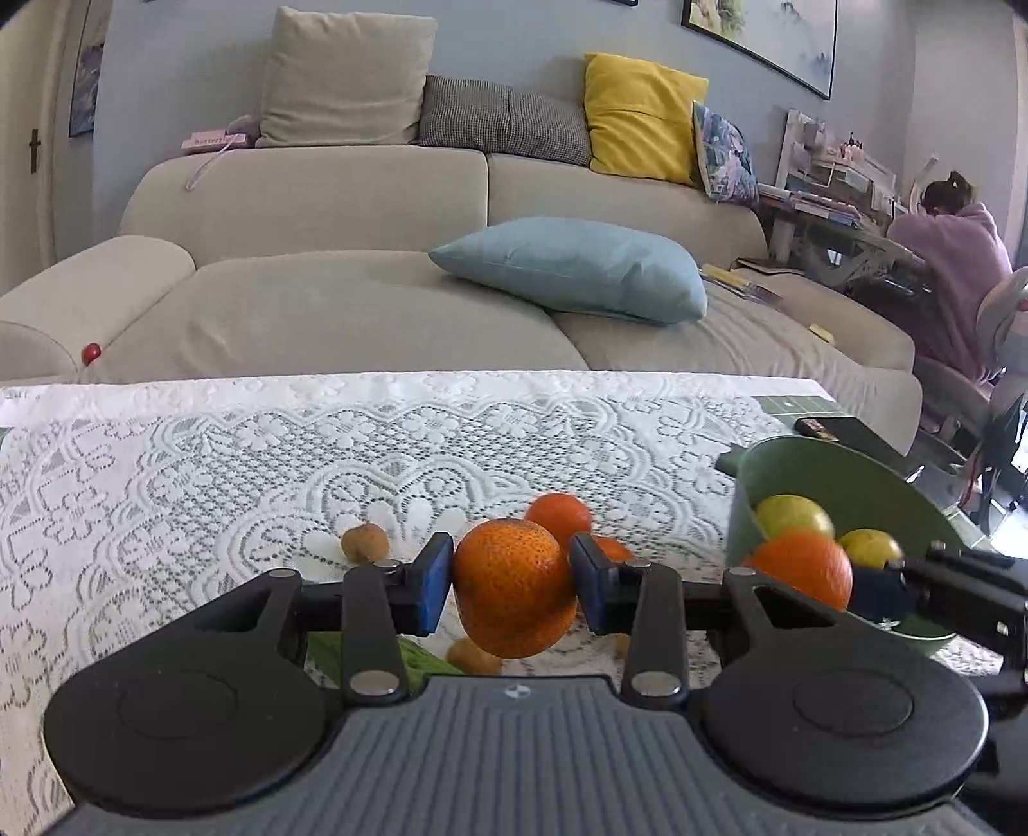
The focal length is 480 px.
[request] How wide does the orange seen at (512, 573) measure?
A: 58 millimetres
B: 97 millimetres
C: 34 millimetres
D: 20 millimetres
[reply] C
[request] distance from camera to the green bowl seen at (858, 492)?
A: 303 millimetres
B: 948 millimetres
C: 171 millimetres
D: 536 millimetres
[reply] A
[request] How distant is the green bowl seen at (858, 492) from the orange seen at (512, 573)?
A: 150 millimetres
B: 320 millimetres
[reply] B
[request] Which object has the greater depth, the blue cushion seen at (572, 265) or the orange seen at (512, 573)?
A: the orange
B: the blue cushion
[reply] B
